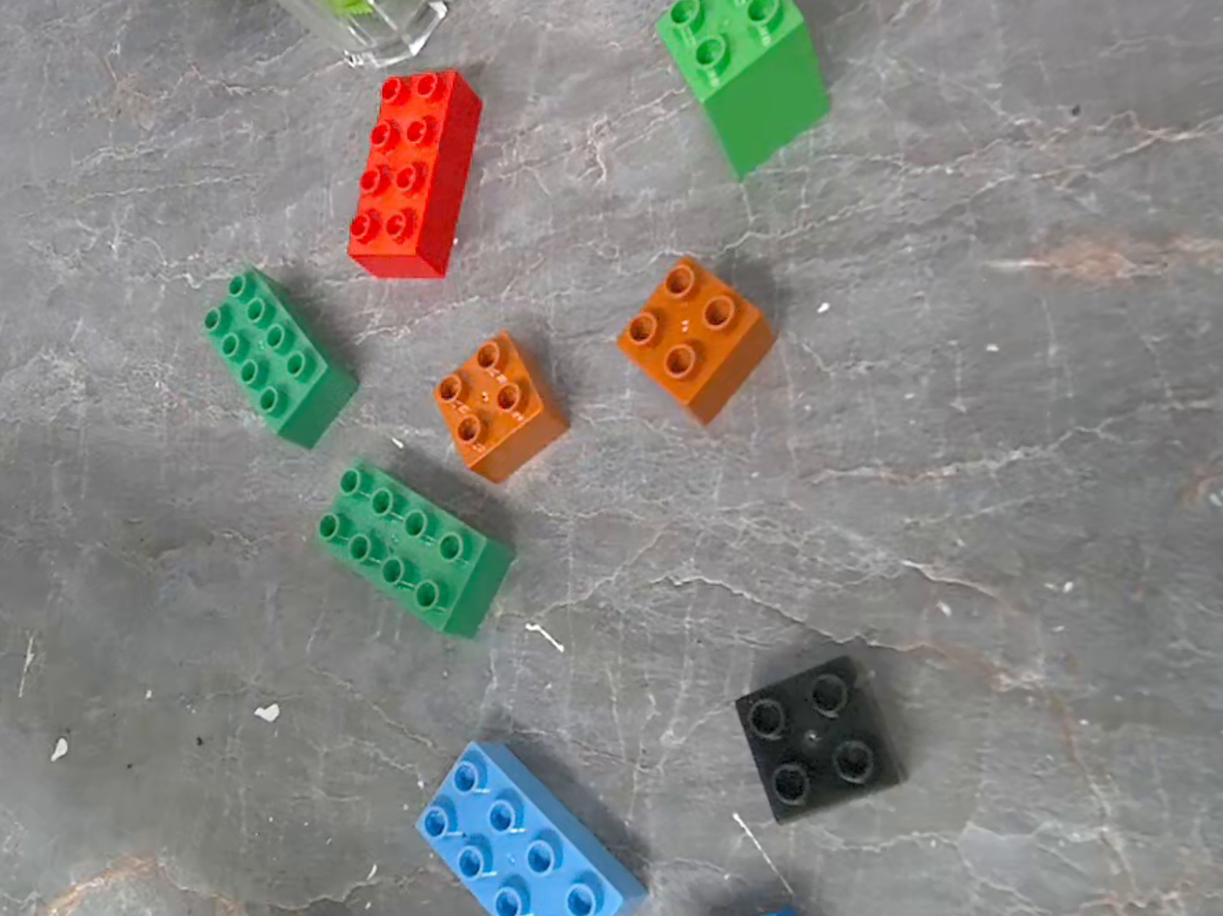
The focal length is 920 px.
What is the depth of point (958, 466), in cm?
24.5
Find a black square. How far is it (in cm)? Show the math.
Pixel: (813, 726)
Edges: (754, 761), (878, 716)
Span in the image = √((878 − 754)² + (761 − 716)²) = 132 px
True span ≈ 3.2 cm
Distance = focal length × true span / span in the image = 920 × 3.2 / 132 = 22.3 cm
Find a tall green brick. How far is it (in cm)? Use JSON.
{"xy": [731, 28], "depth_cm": 25.4}
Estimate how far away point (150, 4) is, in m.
0.45
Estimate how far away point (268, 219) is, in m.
0.39
